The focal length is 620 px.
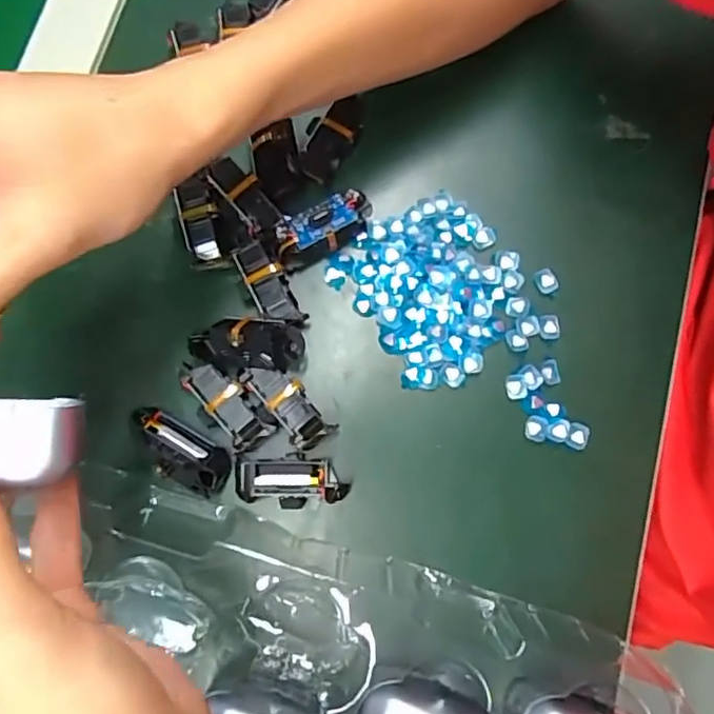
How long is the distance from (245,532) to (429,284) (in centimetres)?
15.6

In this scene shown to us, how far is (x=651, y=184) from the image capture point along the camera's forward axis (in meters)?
0.34

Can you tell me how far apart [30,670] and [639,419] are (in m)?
0.29

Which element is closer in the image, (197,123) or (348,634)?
(197,123)

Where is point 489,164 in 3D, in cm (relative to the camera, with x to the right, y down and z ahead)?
(7.3, -10.7, 34.1)

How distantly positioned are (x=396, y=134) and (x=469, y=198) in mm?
55

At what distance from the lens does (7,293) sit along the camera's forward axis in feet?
0.65

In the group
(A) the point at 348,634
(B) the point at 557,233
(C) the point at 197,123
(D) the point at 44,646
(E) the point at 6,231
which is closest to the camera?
(D) the point at 44,646

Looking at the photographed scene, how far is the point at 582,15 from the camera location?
35.4 centimetres

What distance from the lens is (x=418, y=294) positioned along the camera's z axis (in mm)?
321

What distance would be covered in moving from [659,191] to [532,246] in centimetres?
7.9

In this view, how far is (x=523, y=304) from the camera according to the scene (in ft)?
1.07

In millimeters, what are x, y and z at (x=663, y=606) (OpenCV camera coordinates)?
(194, 157, 394)

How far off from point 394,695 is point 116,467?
168mm

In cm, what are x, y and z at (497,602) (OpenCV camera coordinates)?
(6.7, 11.7, 29.7)

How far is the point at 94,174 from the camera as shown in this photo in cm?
19.5

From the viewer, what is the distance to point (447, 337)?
1.045 ft

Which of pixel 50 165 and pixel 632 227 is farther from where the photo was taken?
pixel 632 227

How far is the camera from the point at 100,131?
0.19 m

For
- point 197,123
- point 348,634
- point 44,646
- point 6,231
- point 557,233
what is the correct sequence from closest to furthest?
point 44,646
point 6,231
point 197,123
point 348,634
point 557,233

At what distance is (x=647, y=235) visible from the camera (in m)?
0.33

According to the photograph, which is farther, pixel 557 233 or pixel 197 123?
pixel 557 233

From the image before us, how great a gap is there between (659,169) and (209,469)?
0.29 meters
